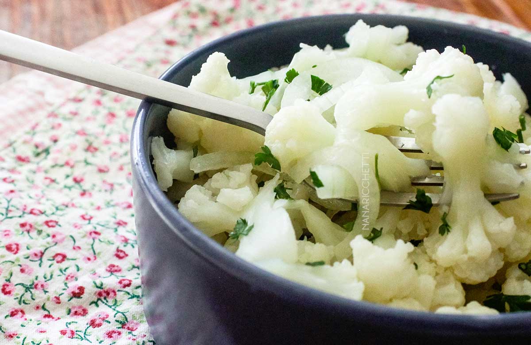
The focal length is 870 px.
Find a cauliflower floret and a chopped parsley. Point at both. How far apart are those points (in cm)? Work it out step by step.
Cauliflower floret: pixel (467, 193), depth ≈ 24.0 cm
Chopped parsley: pixel (377, 169), depth ≈ 24.7 cm
Gap across the image ≈ 2.5 cm
Depth gap = 24.7 - 24.0 = 0.7 cm
Distance = √(gap across the image² + depth gap²) = √(2.5² + 0.7²) = 2.6 cm
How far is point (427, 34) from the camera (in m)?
0.336
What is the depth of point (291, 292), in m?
0.208
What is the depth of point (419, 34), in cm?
33.8
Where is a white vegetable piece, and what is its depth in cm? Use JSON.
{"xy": [170, 164], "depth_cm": 26.6}
